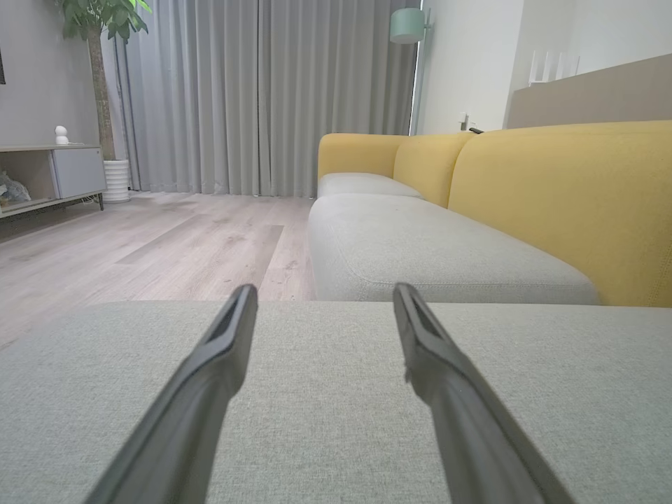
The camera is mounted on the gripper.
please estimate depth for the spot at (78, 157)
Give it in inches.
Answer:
Looks like 89.8 inches.
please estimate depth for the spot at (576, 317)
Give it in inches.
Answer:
Looks like 17.8 inches.
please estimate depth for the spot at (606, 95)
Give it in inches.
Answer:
Looks like 46.0 inches.
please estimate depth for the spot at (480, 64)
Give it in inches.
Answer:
Looks like 81.6 inches.
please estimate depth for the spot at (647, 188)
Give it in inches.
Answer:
Looks like 26.6 inches.
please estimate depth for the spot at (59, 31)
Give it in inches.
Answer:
Looks like 97.4 inches.
